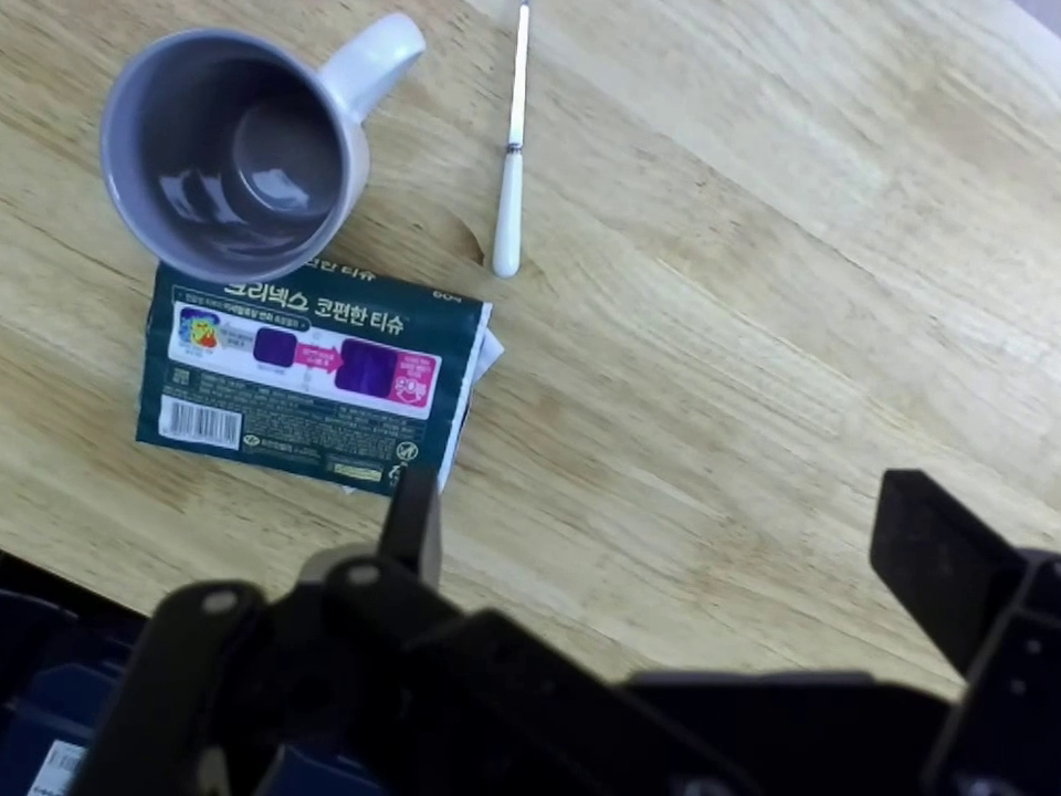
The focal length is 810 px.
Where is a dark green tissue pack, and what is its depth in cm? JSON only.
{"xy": [301, 376], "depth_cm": 39.9}
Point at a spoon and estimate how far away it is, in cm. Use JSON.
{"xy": [510, 210], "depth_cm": 40.5}
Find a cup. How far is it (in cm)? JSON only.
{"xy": [231, 155], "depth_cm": 38.5}
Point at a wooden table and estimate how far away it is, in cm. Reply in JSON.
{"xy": [682, 276], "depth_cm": 42.5}
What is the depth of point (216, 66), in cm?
30.2
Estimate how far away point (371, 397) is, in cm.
40.5
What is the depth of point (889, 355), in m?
0.443
